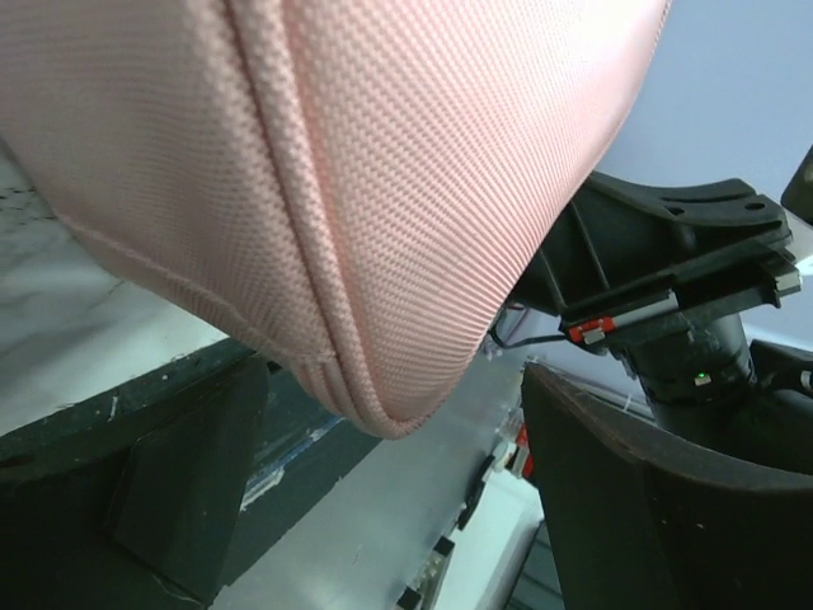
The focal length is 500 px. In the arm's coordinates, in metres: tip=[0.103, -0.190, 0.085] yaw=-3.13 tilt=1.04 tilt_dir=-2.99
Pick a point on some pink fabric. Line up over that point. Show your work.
Pink fabric: at (337, 177)
Where the gripper would land: (210, 290)
Offset right in the image ≈ -0.034 m (measured parallel to the ground, though from here the point appears right of the landing spot)
Offset up in the image ≈ 0.084 m
Image right, in the arm's axes = (cos(yaw), sin(yaw)) = (cos(-3.13), sin(-3.13)) = (-1.000, -0.012)
Image up, in the arm's axes = (-sin(yaw), cos(yaw)) = (0.012, -1.000)
Move = offset right × image right + offset up × image up = -0.034 × (-1.000, -0.012) + 0.084 × (0.012, -1.000) = (0.035, -0.084) m
Goal = tip + move = (0.103, -0.190) + (0.035, -0.084) = (0.138, -0.274) m
Distance to move = √(0.035² + (-0.084)²) = 0.091 m
Lined up to begin with (within 0.02 m)? 0.091 ≥ 0.02, so no
